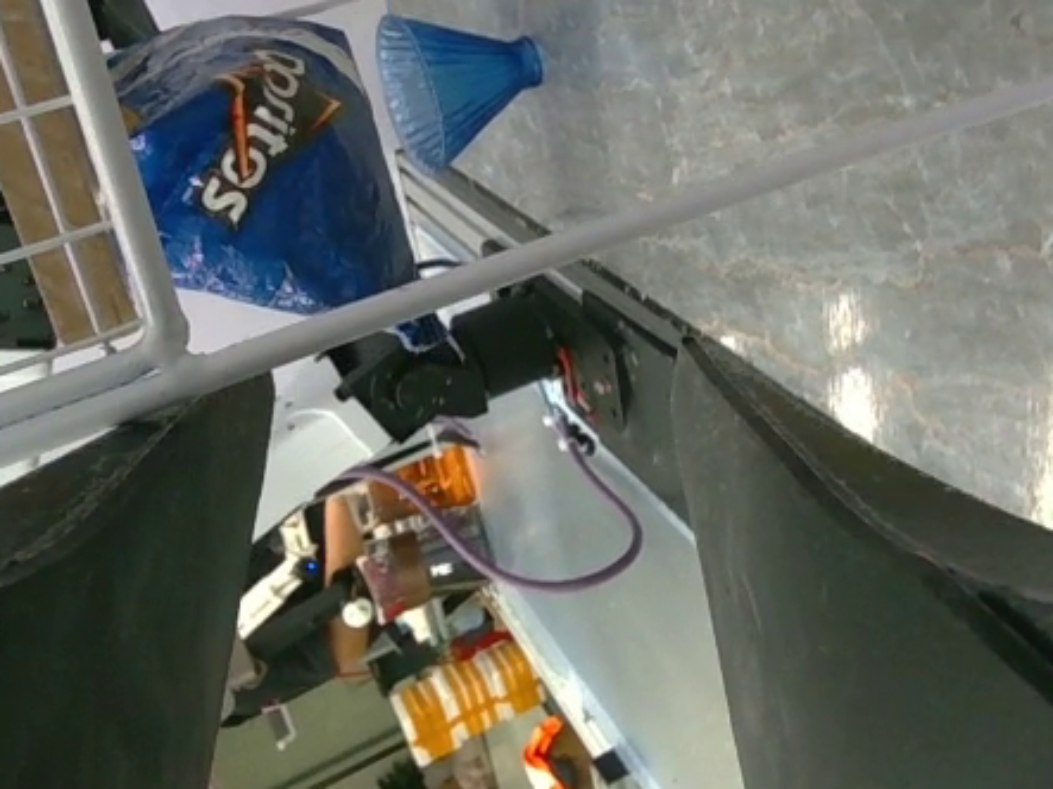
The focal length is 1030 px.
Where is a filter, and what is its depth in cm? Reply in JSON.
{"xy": [455, 74], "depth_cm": 56.7}
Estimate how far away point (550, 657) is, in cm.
104.8
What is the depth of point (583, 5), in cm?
52.7
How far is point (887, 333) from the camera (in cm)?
38.7
